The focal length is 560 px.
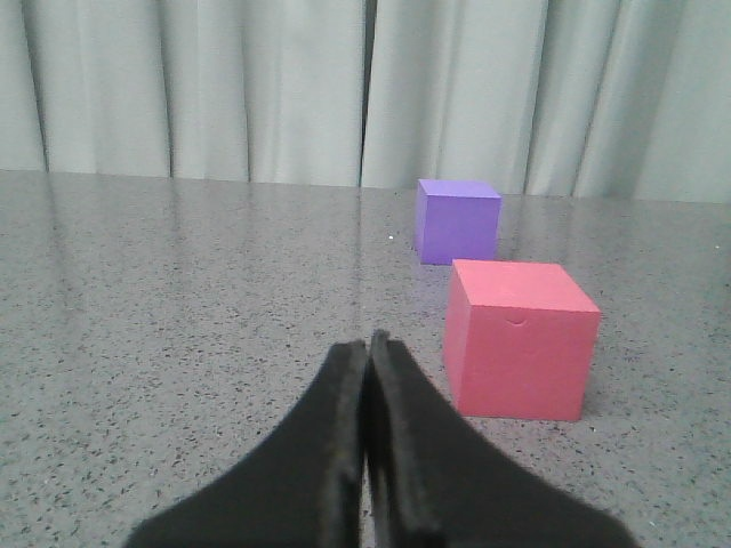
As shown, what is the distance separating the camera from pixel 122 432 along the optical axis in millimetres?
252

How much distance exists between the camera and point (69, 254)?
45.4 cm

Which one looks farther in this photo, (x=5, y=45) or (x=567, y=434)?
(x=5, y=45)

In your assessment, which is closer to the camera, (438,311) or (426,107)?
(438,311)

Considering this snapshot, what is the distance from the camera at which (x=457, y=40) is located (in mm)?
661

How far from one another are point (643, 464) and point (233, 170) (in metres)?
0.579

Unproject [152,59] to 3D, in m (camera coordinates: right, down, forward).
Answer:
(-0.252, -0.222, 0.664)

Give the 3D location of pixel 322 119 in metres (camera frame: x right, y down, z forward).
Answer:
(-0.054, -0.160, 0.693)

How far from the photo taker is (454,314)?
0.299 m

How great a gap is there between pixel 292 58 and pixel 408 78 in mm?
140

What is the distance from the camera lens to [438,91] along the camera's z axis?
69.2 centimetres

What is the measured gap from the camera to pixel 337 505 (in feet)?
0.209

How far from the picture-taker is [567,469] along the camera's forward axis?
24.2cm

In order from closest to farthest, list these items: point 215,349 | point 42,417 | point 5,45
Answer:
point 42,417 → point 215,349 → point 5,45

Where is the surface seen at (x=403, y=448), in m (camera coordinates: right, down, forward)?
(0.005, 0.027, 0.076)

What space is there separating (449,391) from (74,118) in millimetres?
613

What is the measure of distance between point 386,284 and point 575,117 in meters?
0.407

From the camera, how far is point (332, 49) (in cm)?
66.3

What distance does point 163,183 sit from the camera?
695 mm

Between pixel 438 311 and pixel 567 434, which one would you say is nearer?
pixel 567 434

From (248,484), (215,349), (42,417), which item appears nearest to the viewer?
(248,484)

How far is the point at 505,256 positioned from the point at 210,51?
41.6 centimetres

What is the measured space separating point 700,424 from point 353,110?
0.516 metres
